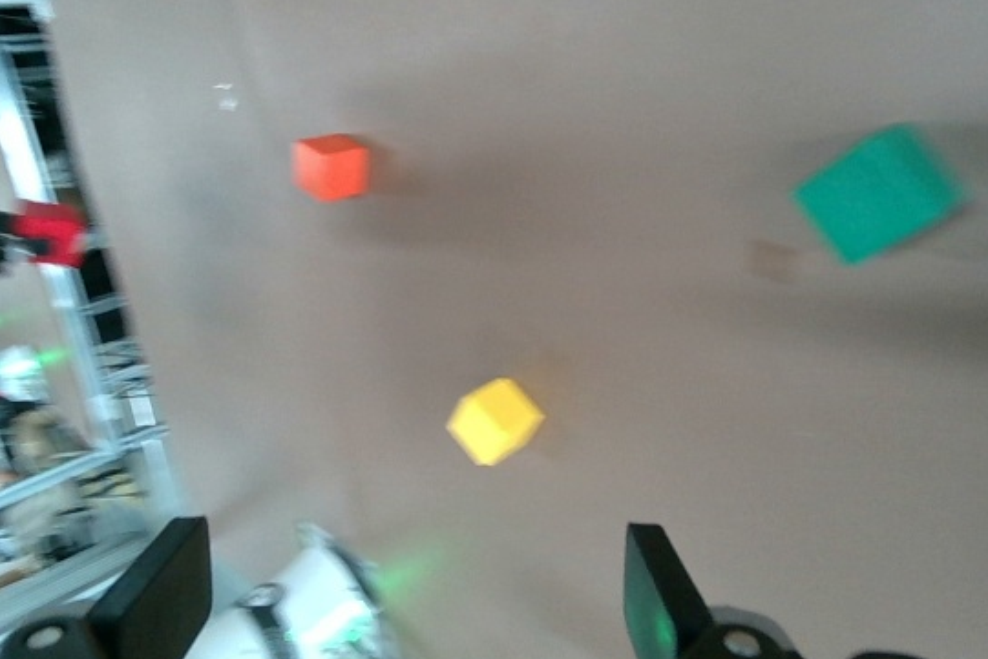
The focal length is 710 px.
**Compute the x-y correction (tool frame, no approach) needed to point the gripper at the green cube. [cm] Digits only. Count right and down as positive.**
[20.6, -8.0]

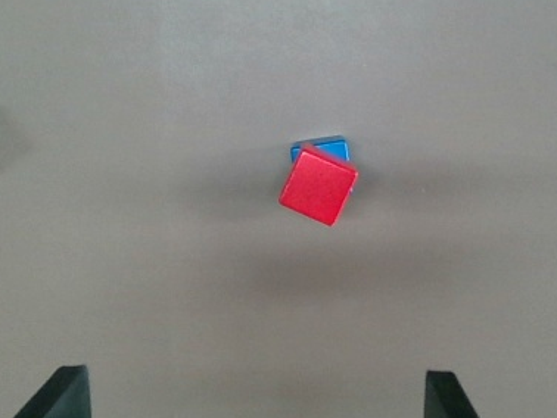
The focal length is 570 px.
**Compute the x-y correction (tool frame, no approach) needed to point the gripper at the red block. [cm] Digits only. Count right and down as positive.**
[2.7, -1.7]

